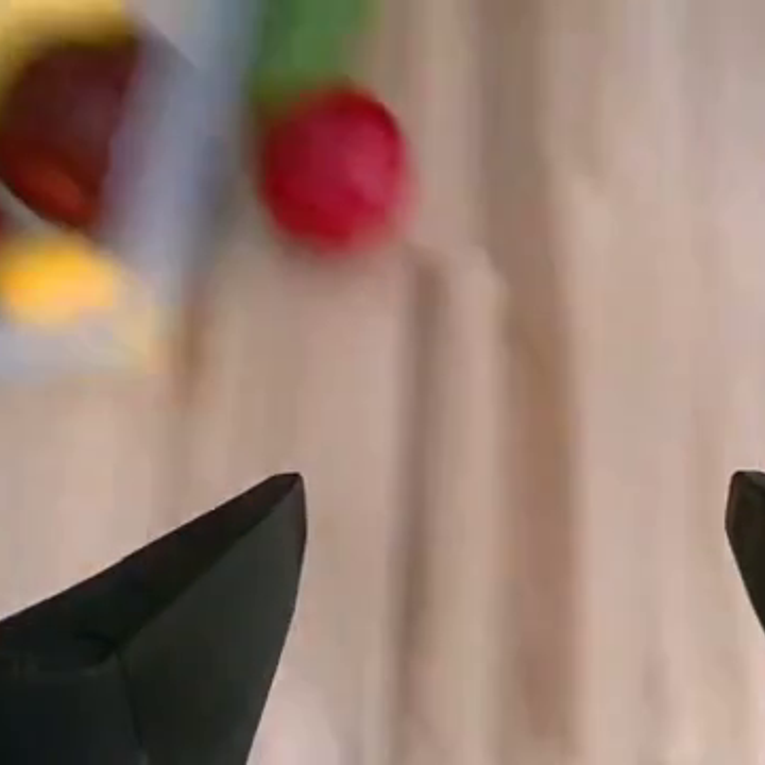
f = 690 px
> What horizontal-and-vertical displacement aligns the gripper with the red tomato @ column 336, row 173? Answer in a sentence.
Before approaching the red tomato @ column 336, row 173, the arm must first move 6.3 cm to the left and 3.8 cm up.
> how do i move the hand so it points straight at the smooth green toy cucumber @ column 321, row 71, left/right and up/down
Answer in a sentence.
Lining up the fingers on the smooth green toy cucumber @ column 321, row 71 means moving them 7.5 cm to the left and 8.0 cm up.
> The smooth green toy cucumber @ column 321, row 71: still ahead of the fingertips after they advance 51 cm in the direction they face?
No
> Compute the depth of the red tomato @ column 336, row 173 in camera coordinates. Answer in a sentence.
The red tomato @ column 336, row 173 appears at a camera distance of 27.8 cm.
